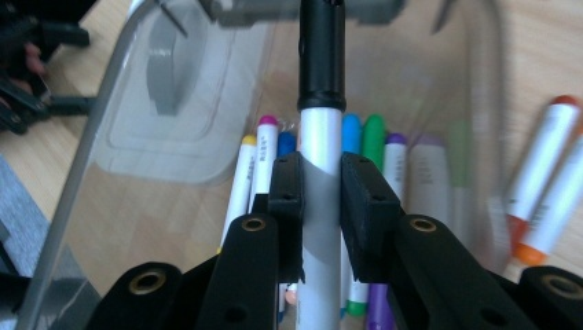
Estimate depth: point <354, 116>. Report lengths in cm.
21.1 centimeters
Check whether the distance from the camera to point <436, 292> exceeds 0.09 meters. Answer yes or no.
no
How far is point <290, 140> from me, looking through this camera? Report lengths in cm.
22.9 centimeters
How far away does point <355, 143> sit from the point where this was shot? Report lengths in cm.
20.6 centimeters
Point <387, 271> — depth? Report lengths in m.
0.077 meters
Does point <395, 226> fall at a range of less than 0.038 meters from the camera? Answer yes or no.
no
